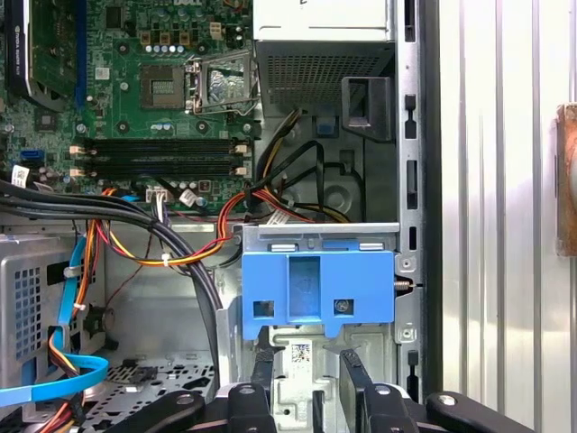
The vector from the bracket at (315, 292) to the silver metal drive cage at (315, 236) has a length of 30 mm.
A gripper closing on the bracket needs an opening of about 53 mm.
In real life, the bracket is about 80 mm long.
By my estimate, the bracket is 195 mm from the camera.
